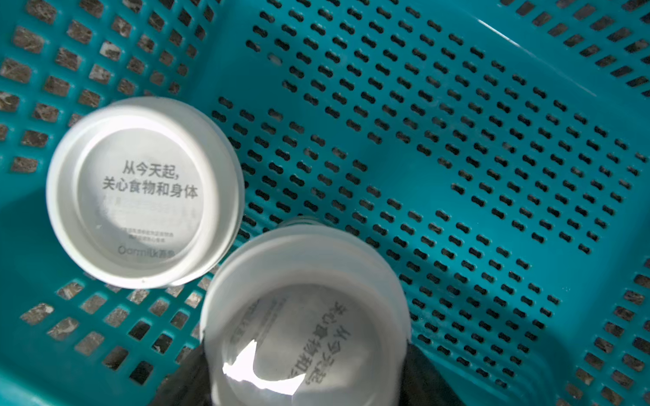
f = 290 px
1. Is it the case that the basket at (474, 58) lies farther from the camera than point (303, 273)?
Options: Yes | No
Yes
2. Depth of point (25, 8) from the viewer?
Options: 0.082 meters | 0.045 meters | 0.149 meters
0.082 meters
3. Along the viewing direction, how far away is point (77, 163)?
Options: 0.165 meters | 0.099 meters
0.099 meters
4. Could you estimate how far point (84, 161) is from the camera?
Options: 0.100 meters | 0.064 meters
0.100 meters
